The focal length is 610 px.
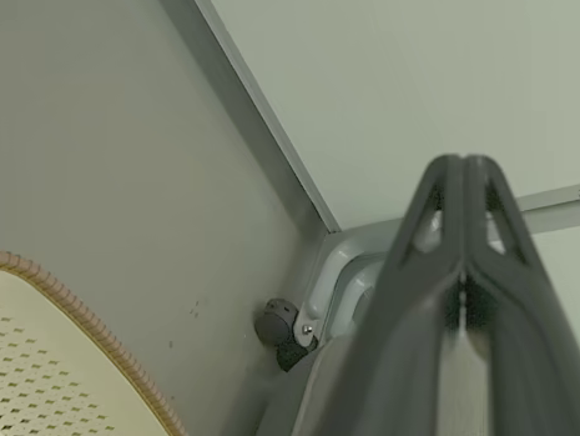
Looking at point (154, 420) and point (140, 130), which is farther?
point (140, 130)

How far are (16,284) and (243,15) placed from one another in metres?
0.474

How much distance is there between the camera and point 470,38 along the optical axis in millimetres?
725

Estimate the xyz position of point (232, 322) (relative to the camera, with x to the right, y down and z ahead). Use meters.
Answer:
(-0.070, 0.136, 0.866)

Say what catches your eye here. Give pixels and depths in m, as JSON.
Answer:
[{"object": "basket", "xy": [58, 336], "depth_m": 0.491}]

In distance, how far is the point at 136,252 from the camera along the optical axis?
746 millimetres

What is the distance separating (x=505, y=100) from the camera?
0.767 meters

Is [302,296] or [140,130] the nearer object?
[140,130]

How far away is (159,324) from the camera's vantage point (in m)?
0.758

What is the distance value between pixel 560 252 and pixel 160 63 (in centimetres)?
64.4

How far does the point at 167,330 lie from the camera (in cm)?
76.6

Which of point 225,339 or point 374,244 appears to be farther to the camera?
point 374,244

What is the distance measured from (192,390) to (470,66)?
0.518 metres

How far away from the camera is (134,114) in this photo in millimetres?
778

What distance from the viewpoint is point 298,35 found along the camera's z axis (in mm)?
797

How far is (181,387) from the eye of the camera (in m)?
0.772

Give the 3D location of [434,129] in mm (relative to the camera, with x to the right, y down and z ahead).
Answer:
(199, -122, 830)

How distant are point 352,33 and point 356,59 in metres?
0.037
